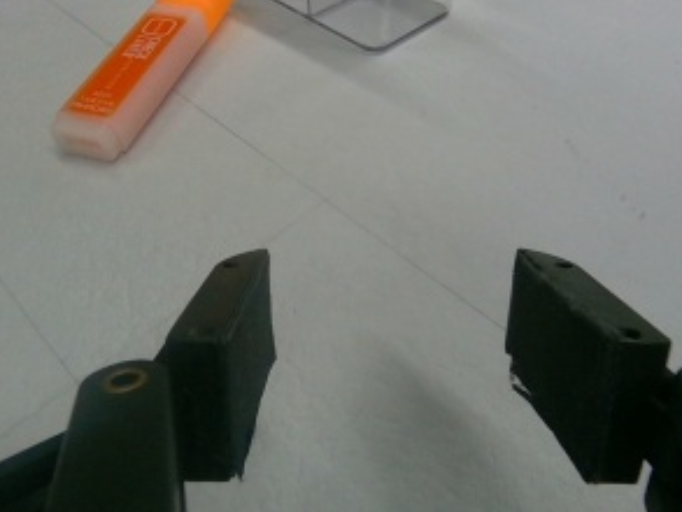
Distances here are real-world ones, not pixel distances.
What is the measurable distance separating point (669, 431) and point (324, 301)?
0.098 meters

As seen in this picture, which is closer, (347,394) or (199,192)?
(347,394)

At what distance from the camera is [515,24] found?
24.5 cm

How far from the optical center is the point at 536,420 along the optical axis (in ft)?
0.425

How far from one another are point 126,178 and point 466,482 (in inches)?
5.78

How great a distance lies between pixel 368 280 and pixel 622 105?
0.459 ft

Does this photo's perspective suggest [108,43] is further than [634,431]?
Yes

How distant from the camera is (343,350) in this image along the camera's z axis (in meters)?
0.141

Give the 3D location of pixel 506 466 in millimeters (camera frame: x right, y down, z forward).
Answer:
(40, 52, 123)

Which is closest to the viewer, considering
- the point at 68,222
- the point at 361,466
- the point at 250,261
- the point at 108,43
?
the point at 250,261

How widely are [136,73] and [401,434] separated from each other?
15.9 centimetres

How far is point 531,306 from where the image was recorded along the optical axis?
0.090 meters

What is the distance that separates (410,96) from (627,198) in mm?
92

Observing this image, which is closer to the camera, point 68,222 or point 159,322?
point 159,322

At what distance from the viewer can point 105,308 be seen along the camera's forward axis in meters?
0.148

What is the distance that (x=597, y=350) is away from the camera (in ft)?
0.232

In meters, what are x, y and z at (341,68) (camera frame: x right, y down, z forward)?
(0.000, -0.082, 0.221)

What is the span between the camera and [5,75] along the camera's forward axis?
217 mm

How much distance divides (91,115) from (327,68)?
9.8 centimetres

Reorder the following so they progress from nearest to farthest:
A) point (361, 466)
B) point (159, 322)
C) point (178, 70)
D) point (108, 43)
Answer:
point (361, 466) < point (159, 322) < point (178, 70) < point (108, 43)

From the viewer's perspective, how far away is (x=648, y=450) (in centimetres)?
7.0

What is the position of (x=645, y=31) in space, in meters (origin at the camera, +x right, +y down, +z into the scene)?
(0.149, -0.110, 0.244)

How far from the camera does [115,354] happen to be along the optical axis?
0.139 meters
